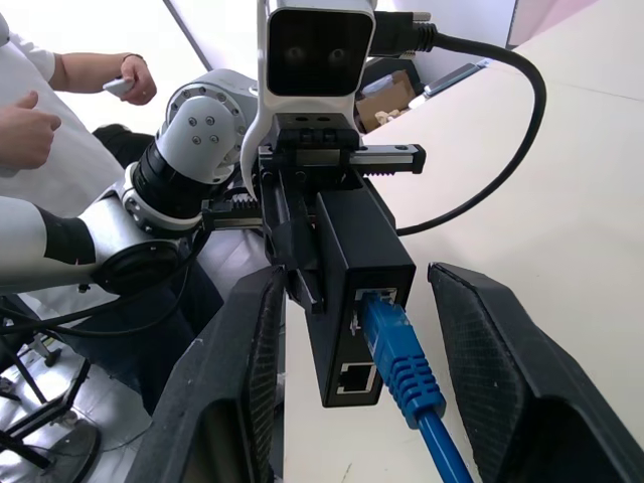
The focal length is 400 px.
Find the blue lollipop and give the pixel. not visible
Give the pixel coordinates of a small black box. (364, 275)
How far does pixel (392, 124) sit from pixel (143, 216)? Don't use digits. four hundred forty-seven millimetres
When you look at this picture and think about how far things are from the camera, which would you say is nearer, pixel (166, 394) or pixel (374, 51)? pixel (166, 394)
